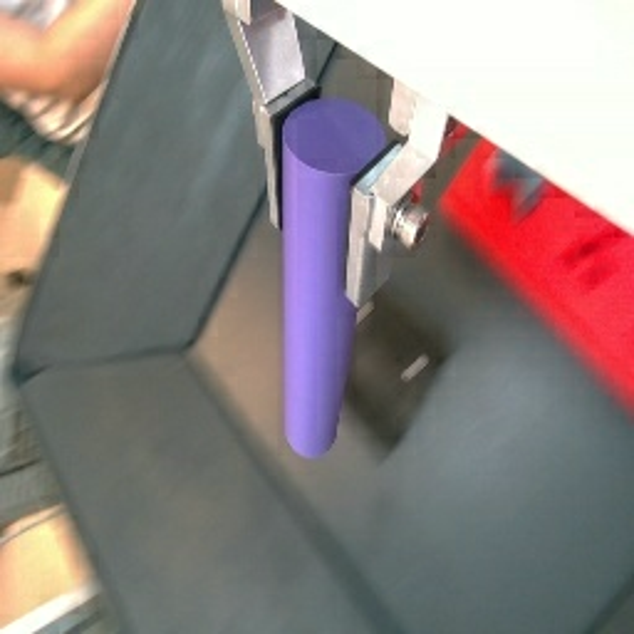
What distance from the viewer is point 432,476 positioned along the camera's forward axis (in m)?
0.41

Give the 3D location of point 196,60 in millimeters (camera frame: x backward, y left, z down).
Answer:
(-465, 137, -233)

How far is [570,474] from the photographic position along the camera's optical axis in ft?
1.17

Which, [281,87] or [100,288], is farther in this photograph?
[100,288]

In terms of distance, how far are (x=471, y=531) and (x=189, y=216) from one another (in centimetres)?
43.8

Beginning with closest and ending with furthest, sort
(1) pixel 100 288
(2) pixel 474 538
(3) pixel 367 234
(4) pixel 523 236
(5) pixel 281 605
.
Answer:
(3) pixel 367 234, (4) pixel 523 236, (2) pixel 474 538, (5) pixel 281 605, (1) pixel 100 288

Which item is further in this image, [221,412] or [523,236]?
[221,412]

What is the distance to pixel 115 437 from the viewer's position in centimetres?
49.8

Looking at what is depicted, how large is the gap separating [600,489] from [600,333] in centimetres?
11.6

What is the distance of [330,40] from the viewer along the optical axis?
18.71 inches

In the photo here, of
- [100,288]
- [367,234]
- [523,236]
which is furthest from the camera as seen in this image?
[100,288]

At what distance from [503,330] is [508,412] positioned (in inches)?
2.42

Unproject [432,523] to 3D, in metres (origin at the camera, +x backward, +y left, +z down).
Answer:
(-0.412, -0.131, 0.167)

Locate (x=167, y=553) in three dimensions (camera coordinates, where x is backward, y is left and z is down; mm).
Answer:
(-438, 163, 203)

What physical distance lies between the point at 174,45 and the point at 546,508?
550mm

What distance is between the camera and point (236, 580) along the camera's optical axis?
0.43m

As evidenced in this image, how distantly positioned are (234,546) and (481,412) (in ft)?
0.97

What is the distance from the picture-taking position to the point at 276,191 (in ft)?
0.46

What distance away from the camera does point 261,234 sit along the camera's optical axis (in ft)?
1.73

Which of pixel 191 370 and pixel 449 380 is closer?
pixel 449 380

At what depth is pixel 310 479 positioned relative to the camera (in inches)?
18.91

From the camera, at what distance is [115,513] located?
17.87 inches

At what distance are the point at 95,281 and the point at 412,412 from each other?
43.0cm
